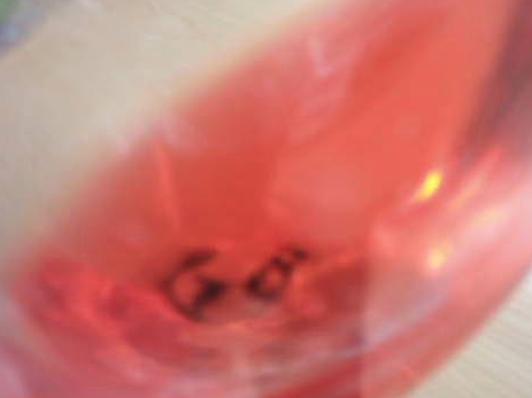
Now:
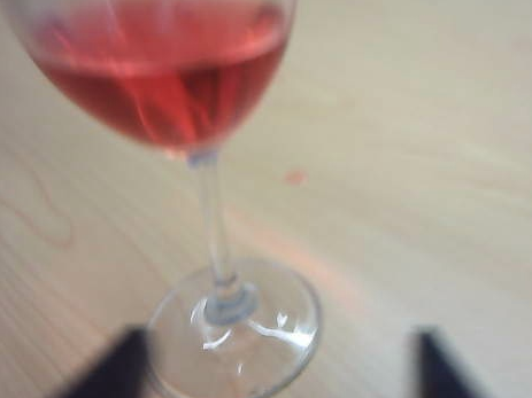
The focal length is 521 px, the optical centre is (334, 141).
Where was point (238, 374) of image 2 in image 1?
out of view
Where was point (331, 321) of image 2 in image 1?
out of view
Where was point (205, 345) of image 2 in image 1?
out of view
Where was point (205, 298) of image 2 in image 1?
out of view
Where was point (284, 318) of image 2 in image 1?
out of view
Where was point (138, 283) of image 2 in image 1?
out of view
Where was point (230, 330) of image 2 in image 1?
out of view
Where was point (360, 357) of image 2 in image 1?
out of view
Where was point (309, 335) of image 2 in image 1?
out of view
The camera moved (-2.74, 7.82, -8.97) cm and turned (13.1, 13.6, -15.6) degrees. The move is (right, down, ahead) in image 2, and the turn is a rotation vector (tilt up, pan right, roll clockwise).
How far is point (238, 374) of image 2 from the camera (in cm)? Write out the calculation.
Same point in image 1: out of view, so can't triangulate
Depth ≈ 20.2 cm
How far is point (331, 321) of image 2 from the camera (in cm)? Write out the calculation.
Same point in image 1: out of view, so can't triangulate
Depth ≈ 22.1 cm
